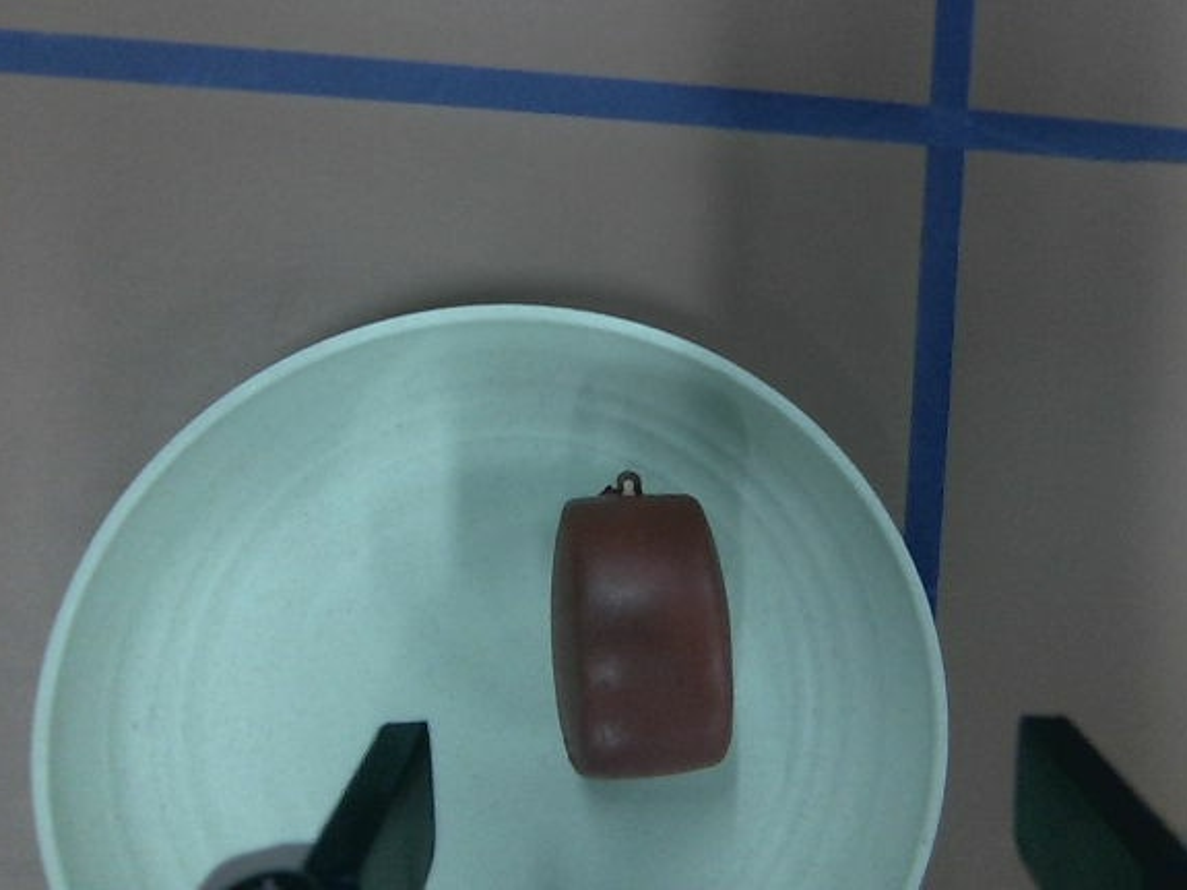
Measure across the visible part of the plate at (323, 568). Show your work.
Physical span ≈ 18.4 cm
Edges: (67, 597), (923, 597)
Span in the image = 923 − 67 = 856 px
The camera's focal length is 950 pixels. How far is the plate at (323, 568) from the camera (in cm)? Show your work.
Depth = focal length × physical span ÷ span in the image = 950 × 18.4 ÷ 856 = 20.4 cm
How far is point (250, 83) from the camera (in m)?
0.223
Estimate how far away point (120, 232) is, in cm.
22.2
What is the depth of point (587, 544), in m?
0.201
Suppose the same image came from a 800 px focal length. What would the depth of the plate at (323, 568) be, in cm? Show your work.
Depth = focal length × physical span ÷ span in the image = 800 × 18.4 ÷ 856 = 17.2 cm
